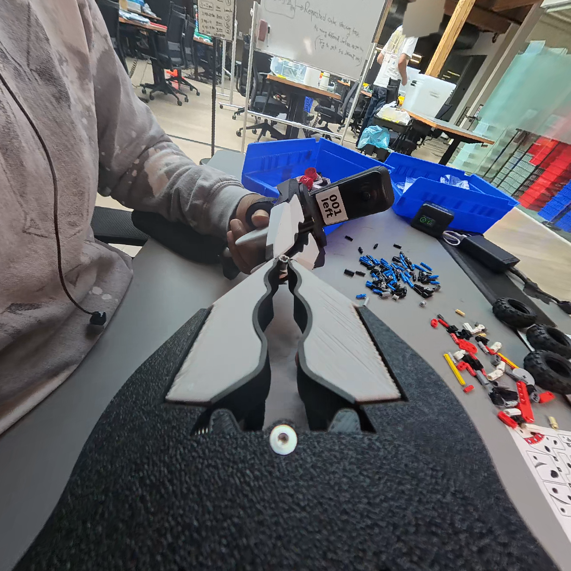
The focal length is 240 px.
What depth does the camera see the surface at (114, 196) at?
From the viewpoint of this photo, the surface at (114, 196) is 363mm away.
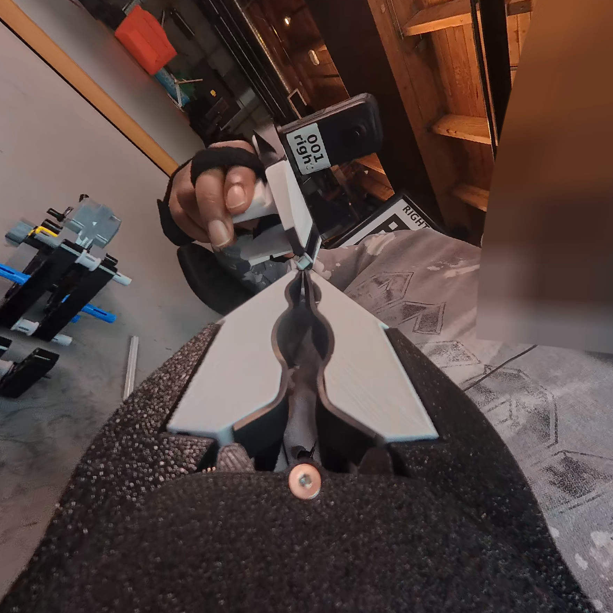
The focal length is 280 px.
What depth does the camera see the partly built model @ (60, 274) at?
From the viewpoint of this photo, the partly built model @ (60, 274) is 128mm away.
